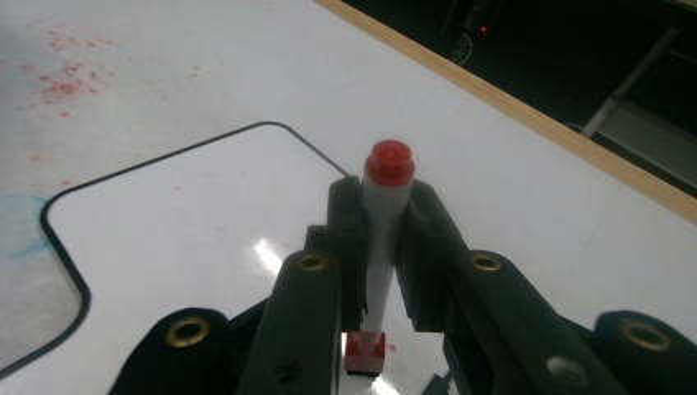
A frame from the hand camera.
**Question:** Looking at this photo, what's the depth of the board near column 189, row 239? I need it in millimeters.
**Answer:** 188

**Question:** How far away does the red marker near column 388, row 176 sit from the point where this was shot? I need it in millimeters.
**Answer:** 83

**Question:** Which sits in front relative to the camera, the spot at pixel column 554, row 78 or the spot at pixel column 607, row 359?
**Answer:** spot at pixel column 607, row 359

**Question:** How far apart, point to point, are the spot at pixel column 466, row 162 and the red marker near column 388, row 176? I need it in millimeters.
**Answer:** 232

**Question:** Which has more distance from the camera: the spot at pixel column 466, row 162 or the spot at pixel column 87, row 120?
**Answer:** spot at pixel column 466, row 162

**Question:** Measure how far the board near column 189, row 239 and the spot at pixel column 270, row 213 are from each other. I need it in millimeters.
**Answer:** 46

